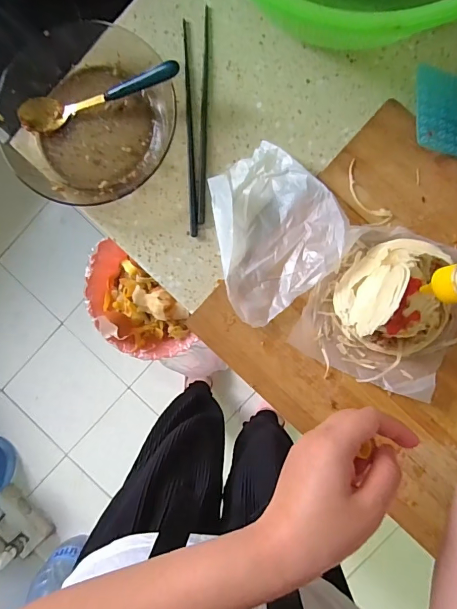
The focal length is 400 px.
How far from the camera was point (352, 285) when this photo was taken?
403 millimetres

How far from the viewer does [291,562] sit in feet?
0.826

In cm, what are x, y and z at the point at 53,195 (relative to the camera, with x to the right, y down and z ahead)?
(-18.2, -11.4, 41.9)

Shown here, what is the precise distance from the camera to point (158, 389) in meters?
1.265

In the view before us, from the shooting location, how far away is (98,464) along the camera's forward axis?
1.269 metres

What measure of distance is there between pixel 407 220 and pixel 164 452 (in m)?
0.528

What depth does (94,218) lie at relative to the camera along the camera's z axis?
456 millimetres

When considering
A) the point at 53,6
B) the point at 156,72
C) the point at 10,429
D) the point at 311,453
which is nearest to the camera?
the point at 311,453

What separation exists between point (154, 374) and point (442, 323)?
39.53 inches

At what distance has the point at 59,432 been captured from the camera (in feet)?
4.256

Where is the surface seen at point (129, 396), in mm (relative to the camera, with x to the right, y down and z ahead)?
(-314, 292, 1283)

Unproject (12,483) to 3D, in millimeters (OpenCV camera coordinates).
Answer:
(-685, 568, 1276)

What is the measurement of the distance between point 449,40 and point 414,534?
526 mm

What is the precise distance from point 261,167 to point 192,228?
98 mm

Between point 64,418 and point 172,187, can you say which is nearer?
point 172,187

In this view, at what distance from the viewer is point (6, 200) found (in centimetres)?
127.3

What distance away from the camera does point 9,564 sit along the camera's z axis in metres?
1.192

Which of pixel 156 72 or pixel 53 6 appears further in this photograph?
pixel 53 6

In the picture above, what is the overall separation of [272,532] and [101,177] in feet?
1.271

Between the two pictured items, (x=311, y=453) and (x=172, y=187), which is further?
(x=172, y=187)

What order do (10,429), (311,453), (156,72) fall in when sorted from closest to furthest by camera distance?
1. (311,453)
2. (156,72)
3. (10,429)

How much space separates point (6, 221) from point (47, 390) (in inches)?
21.99

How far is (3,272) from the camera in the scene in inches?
51.45
